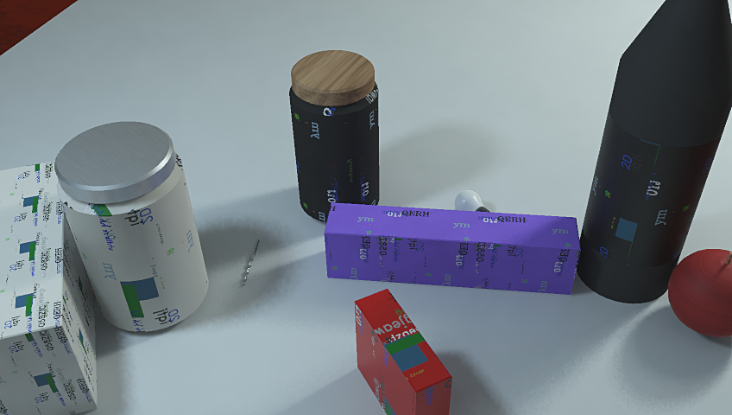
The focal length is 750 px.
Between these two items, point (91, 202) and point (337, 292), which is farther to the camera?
point (337, 292)

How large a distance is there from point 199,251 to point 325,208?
0.401 feet

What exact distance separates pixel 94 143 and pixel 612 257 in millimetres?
385

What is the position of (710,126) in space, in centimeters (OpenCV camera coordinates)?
(22.2, -5.2, 48.1)

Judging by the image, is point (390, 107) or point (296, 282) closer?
point (296, 282)

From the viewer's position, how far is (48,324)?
1.520ft

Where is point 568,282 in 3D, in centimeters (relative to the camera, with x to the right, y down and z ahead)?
(15.8, 5.8, 58.3)

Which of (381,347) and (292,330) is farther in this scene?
(292,330)

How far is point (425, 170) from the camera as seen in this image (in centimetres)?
72.0

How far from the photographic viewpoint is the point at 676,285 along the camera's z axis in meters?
0.545

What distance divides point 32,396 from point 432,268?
0.300 meters

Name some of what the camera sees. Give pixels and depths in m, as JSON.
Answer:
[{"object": "jar", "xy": [335, 130], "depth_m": 0.592}, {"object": "box", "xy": [452, 248], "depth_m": 0.575}]

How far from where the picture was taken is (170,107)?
815 millimetres

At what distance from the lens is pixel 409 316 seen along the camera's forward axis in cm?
58.0

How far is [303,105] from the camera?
58.9 centimetres

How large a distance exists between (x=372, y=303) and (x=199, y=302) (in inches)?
6.34

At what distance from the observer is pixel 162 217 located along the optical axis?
0.511 m

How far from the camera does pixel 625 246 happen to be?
21.71 inches
